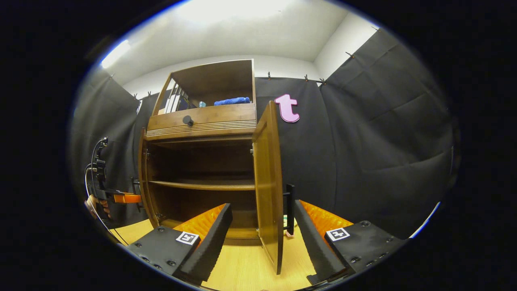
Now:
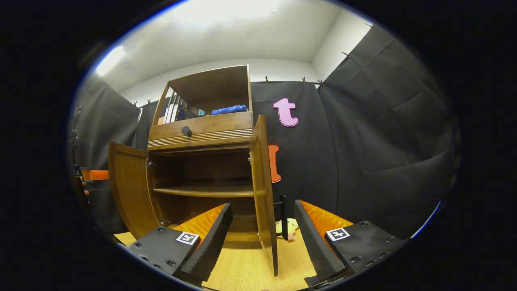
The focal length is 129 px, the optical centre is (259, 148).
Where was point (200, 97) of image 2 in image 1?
[202, 89]
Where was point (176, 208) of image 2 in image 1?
[173, 201]
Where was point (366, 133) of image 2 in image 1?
[367, 132]
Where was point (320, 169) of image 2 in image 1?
[319, 167]
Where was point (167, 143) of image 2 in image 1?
[166, 133]
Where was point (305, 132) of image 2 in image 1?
[306, 129]
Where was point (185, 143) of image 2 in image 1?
[186, 133]
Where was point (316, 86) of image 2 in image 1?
[318, 84]
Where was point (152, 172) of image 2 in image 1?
[149, 163]
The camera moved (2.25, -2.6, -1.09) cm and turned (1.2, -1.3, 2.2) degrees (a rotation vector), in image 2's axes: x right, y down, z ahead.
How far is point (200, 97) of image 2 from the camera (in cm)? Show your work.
Same point in image 1: (202, 89)
Lens distortion: too large to triangulate
Estimated depth ≈ 95.9 cm
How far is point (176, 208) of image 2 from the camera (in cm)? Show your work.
Same point in image 1: (173, 201)
Lens distortion: too large to triangulate
Estimated depth ≈ 60.2 cm
